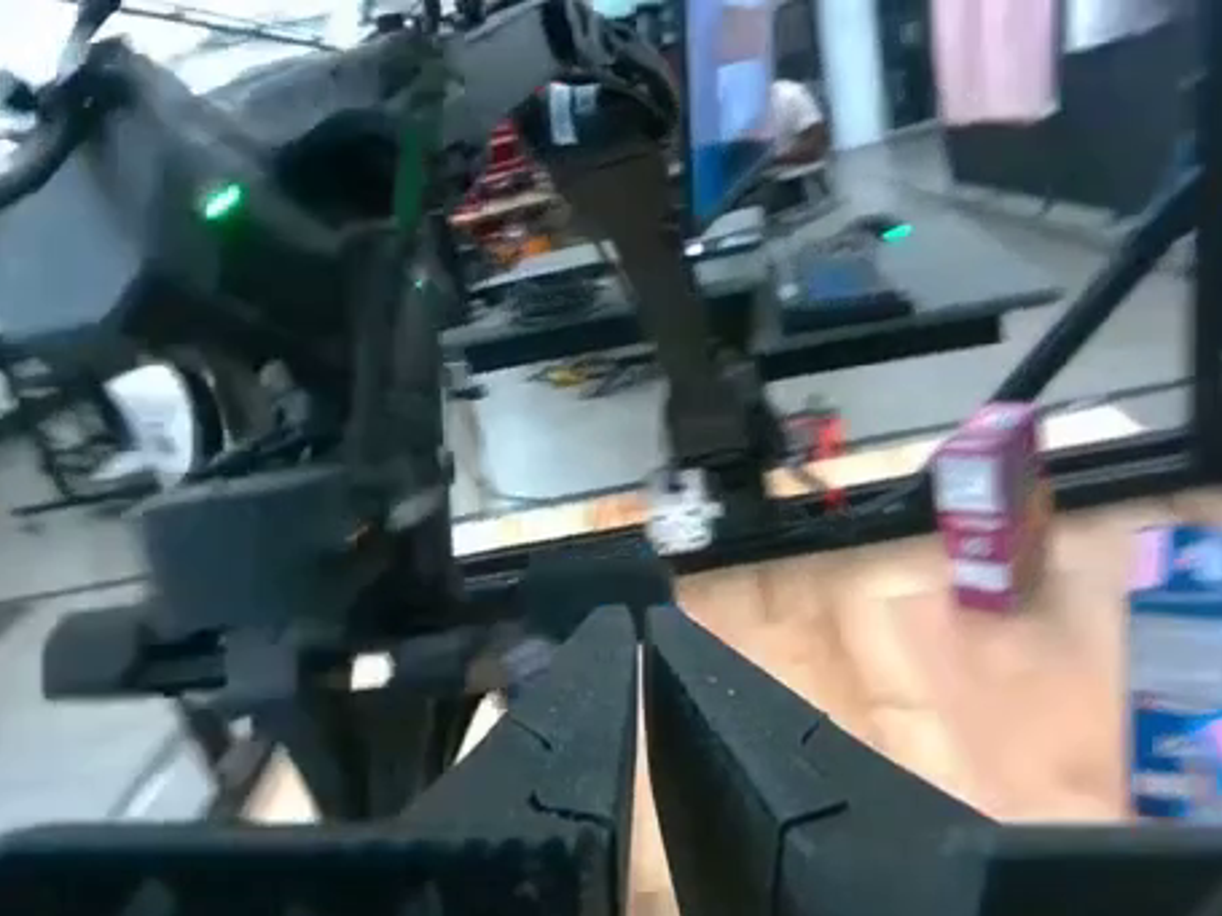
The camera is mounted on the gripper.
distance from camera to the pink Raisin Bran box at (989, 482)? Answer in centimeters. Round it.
From the viewpoint of this photo, the pink Raisin Bran box at (989, 482) is 55 centimeters away.

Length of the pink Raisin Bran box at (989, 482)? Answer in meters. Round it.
In the real world, the longest dimension of the pink Raisin Bran box at (989, 482) is about 0.13 meters.

